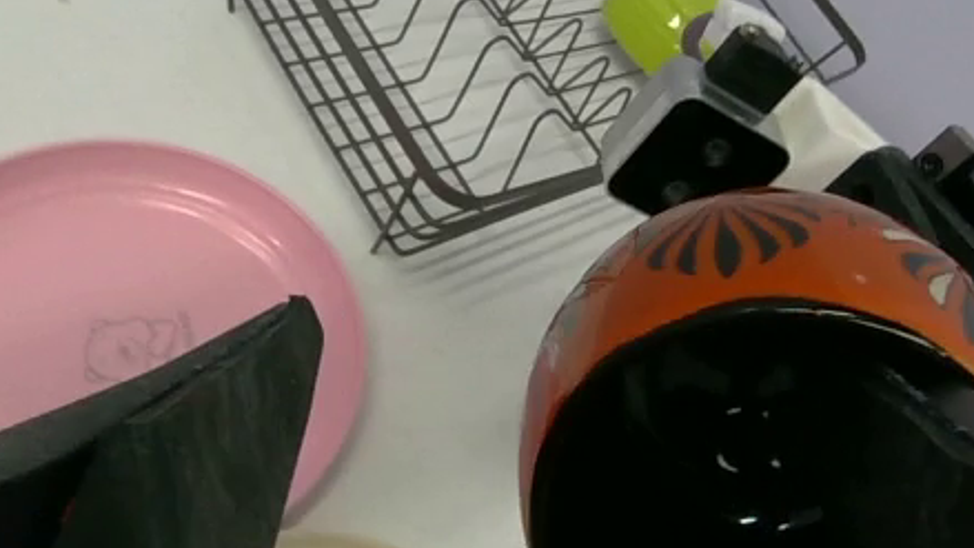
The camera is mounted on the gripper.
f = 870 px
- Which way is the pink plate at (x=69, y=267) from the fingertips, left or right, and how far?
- 233mm to the left
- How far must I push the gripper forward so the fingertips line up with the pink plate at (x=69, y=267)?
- ~149mm
